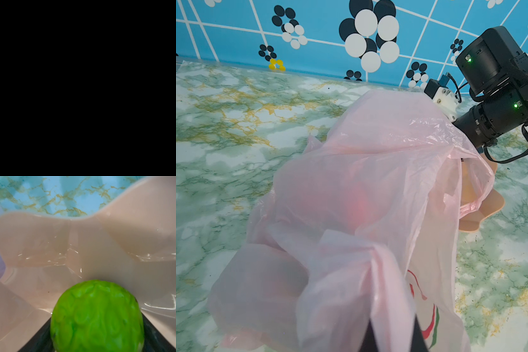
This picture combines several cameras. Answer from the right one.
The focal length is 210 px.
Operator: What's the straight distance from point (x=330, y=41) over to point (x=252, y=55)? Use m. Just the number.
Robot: 0.188
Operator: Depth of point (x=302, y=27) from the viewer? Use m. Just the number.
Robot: 0.507
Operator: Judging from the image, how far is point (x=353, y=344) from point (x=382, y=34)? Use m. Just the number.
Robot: 0.594
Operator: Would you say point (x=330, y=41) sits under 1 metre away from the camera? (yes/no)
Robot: yes
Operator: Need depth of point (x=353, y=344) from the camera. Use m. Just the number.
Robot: 0.085
